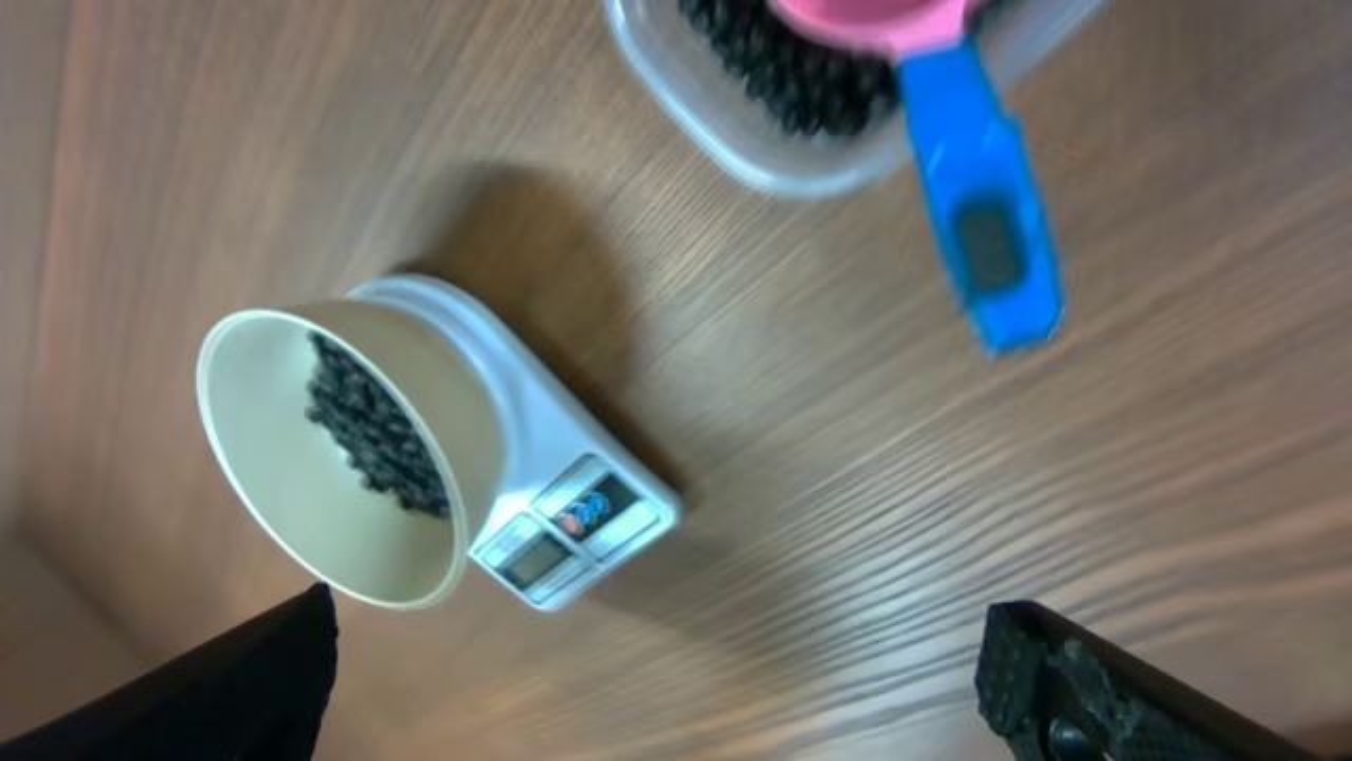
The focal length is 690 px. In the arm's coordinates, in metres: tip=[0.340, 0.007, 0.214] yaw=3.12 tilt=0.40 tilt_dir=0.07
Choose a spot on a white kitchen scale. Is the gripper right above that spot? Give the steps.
White kitchen scale: pixel (584, 508)
Spot straight below the gripper: (884, 239)
Gap right in the image ≈ -0.140 m
Gap up in the image ≈ -0.167 m
Image right, in the arm's axes = (cos(yaw), sin(yaw)) = (cos(3.12), sin(3.12)) = (-1.000, 0.022)
Image up, in the arm's axes = (-sin(yaw), cos(yaw)) = (-0.022, -1.000)
Move = gap right × image right + gap up × image up = -0.140 × (-1.000, 0.022) + (-0.167) × (-0.022, -1.000) = (0.144, 0.164) m
Target = tip + move = (0.340, 0.007) + (0.144, 0.164) = (0.484, 0.171) m
Length of the move = √(0.144² + 0.164²) = 0.218 m
Lined up (within 0.02 m)? 0.218 ≥ 0.02, so no
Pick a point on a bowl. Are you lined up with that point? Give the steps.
Bowl: pixel (387, 552)
Spot straight below the gripper: (884, 239)
Gap right in the image ≈ -0.240 m
Gap up in the image ≈ -0.191 m
Image right, in the arm's axes = (cos(yaw), sin(yaw)) = (cos(3.12), sin(3.12)) = (-1.000, 0.022)
Image up, in the arm's axes = (-sin(yaw), cos(yaw)) = (-0.022, -1.000)
Move = gap right × image right + gap up × image up = -0.240 × (-1.000, 0.022) + (-0.191) × (-0.022, -1.000) = (0.244, 0.186) m
Target = tip + move = (0.340, 0.007) + (0.244, 0.186) = (0.584, 0.193) m
Length of the move = √(0.244² + 0.186²) = 0.307 m
Lined up (within 0.02 m)? 0.307 ≥ 0.02, so no
